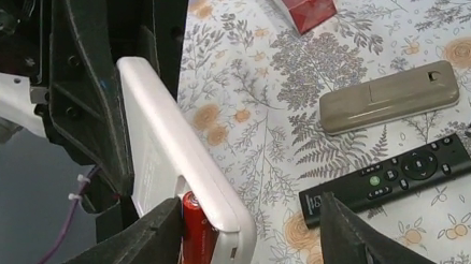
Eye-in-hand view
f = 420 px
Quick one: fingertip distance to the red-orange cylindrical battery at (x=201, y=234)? Something like 0.021 metres.
